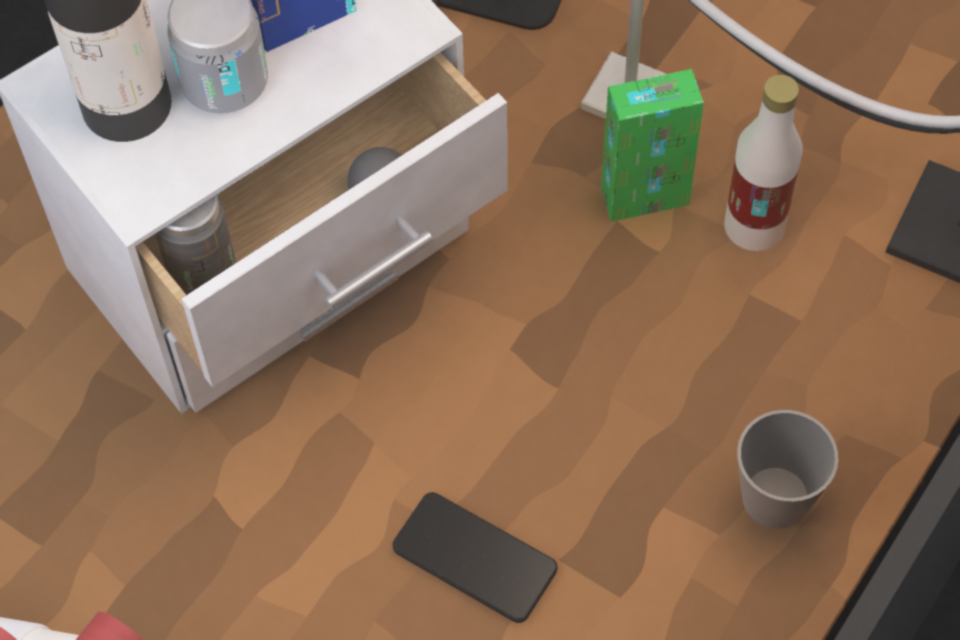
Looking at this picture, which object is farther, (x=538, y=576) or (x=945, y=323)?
(x=945, y=323)

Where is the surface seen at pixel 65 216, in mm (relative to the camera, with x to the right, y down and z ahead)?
(-370, -92, 1825)

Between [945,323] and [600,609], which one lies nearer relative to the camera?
[600,609]

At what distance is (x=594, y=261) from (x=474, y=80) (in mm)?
246

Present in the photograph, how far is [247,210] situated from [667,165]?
405 millimetres

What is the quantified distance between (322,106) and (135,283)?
0.217m

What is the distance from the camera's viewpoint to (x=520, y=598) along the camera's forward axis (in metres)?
1.820

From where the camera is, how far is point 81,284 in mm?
1982

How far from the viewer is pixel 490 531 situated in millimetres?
1851

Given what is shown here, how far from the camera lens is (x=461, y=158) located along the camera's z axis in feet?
5.732

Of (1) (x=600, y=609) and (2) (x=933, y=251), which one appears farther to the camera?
(2) (x=933, y=251)

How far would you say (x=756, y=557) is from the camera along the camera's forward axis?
184.4 cm

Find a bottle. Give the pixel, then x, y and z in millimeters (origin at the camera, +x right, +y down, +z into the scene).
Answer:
(765,170), at (262, -137, 1875)

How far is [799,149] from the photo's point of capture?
1.879m

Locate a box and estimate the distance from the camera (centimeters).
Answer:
(650, 144), 190.8 centimeters

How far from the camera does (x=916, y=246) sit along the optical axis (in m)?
1.980

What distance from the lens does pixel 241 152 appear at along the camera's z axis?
1695mm

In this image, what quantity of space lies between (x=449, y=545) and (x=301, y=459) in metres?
0.165

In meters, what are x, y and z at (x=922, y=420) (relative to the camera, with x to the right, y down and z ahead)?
(0.413, 0.094, 1.907)
